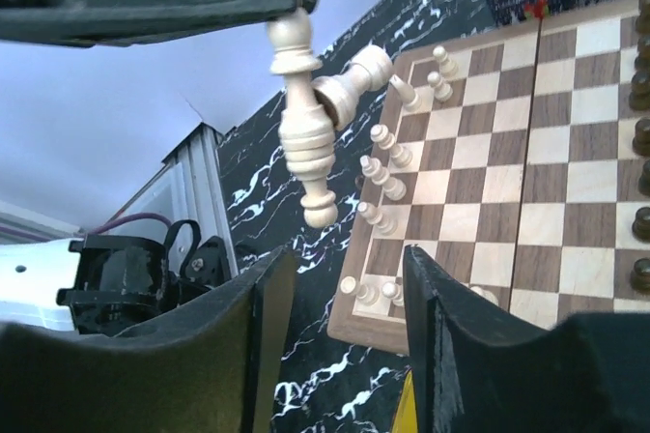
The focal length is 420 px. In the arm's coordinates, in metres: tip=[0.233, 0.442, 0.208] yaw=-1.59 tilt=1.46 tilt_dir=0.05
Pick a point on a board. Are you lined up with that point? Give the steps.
Board: pixel (522, 201)
Going straight down, the gripper lands at: (345, 254)
Error right in the picture ~ 0.041 m
Error up in the picture ~ 0.093 m
Picture right, in the arm's axes = (cos(yaw), sin(yaw)) = (cos(-1.59), sin(-1.59)) = (-0.019, -1.000)
Picture up, in the arm's axes = (-sin(yaw), cos(yaw)) = (1.000, -0.019)
Move = error right * picture right + error up * picture up = 0.041 * (-0.019, -1.000) + 0.093 * (1.000, -0.019) = (0.092, -0.043) m
Goal = tip + move = (0.233, 0.442) + (0.092, -0.043) = (0.325, 0.399) m
Length of the move = sqrt(0.092**2 + (-0.043)**2) = 0.102 m
Lined up (within 0.02 m)? 0.102 >= 0.02, so no
